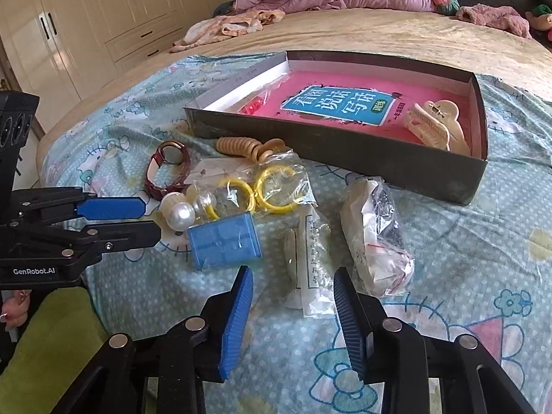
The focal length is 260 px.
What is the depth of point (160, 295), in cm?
16.6
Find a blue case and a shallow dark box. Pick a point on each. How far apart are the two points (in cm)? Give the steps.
Blue case: at (222, 242), depth ≈ 15.9 cm
Shallow dark box: at (432, 172), depth ≈ 16.5 cm
Offset across the image ≈ 14.8 cm
Depth offset = 16.5 - 15.9 = 0.6 cm
Total distance = √(offset across the image² + depth offset²) = √(14.8² + 0.6²) = 14.8 cm
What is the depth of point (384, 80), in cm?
32.5
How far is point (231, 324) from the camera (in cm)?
8.2
